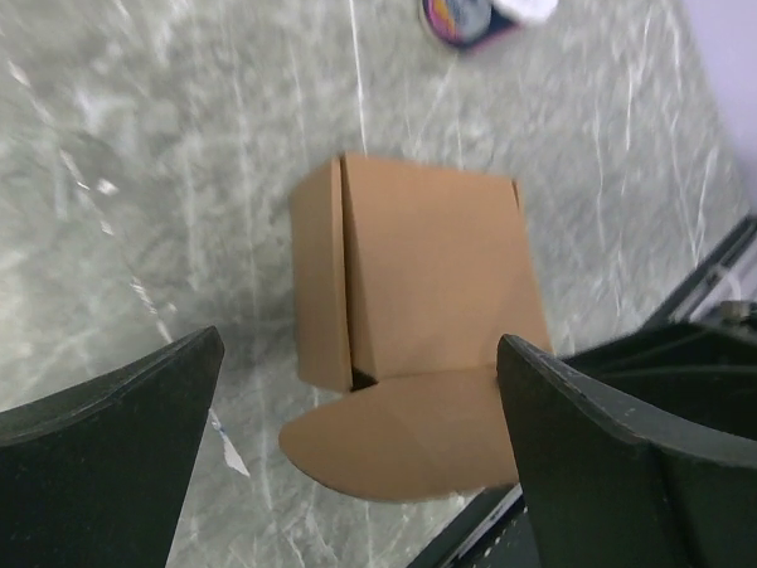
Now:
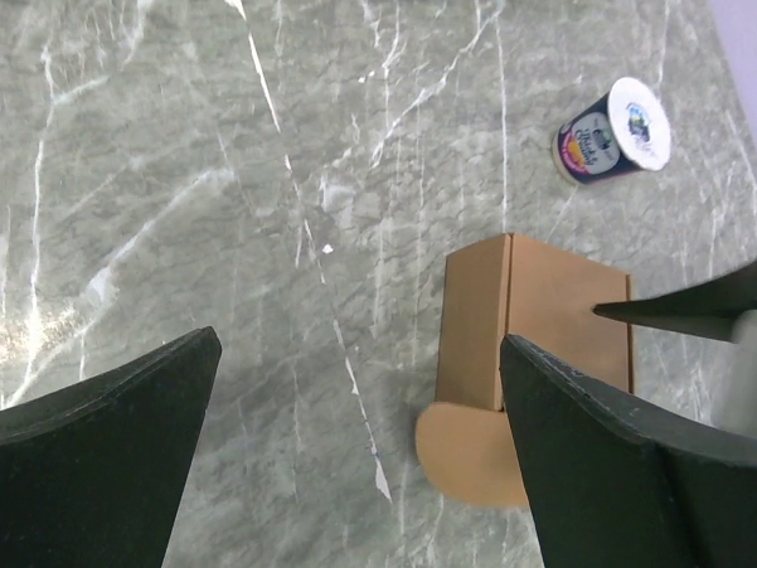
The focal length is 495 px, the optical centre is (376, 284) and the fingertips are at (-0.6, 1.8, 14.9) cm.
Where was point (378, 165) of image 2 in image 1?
[166, 61]
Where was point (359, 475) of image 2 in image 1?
[202, 458]
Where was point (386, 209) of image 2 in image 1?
[187, 121]
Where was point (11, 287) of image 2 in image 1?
out of view
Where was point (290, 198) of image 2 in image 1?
[31, 124]
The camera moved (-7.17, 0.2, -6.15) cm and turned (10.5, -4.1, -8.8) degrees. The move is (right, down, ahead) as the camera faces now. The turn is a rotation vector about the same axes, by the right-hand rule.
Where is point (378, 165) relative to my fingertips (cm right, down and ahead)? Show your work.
In image 1: (166, 61)
Lens distortion: small
With the camera's turn undone = (166, 61) rotated by (-10.5, 4.1, 8.8) degrees = (245, 143)
Shift in x = 245 - 378 = -133 px
Pixels from centre = 245 - 376 = -131 px
Depth = (focal length · move right - pixels from centre · move ahead) / shift = (495 · (-7.17) - (-131) · (-6.15)) / (-133) = (-3549.15 - 805.65) / (-133) = -4354.8 / (-133) = 32.7 cm
Right of the camera = (x - centre x) · depth / focal length = (378 - 376) · 32.7 / 495 = 0.1 cm
Down from the camera = (y - centre y) · depth / focal length = (165 - 284) · 32.7 / 495 = -7.9 cm
Offset = (right, down, depth) - fingertips = (0.1, -7.9, 32.7) - (-0.6, 1.8, 14.9) = (0.7, -9.7, 17.8) cm
Would closing now pinch that exact spot? no
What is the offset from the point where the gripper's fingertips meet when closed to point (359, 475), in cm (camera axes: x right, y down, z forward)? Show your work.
In image 1: (202, 458)
Lens distortion: small
With the camera's turn undone = (202, 458) rotated by (-10.5, 4.1, 8.8) degrees = (196, 533)
Shift in x = 196 - 359 = -163 px
Pixels from centre = 196 - 376 = -180 px
Depth = (focal length · move right - pixels from centre · move ahead) / shift = (495 · (-7.17) - (-180) · (-6.15)) / (-163) = (-3549.15 - 1107) / (-163) = -4656.15 / (-163) = 28.6 cm
Right of the camera = (x - centre x) · depth / focal length = (359 - 376) · 28.6 / 495 = -1.0 cm
Down from the camera = (y - centre y) · depth / focal length = (475 - 284) · 28.6 / 495 = 11.0 cm
Offset = (right, down, depth) - fingertips = (-1.0, 11.0, 28.6) - (-0.6, 1.8, 14.9) = (-0.4, 9.2, 13.7) cm
Would closing now pinch that exact spot? no
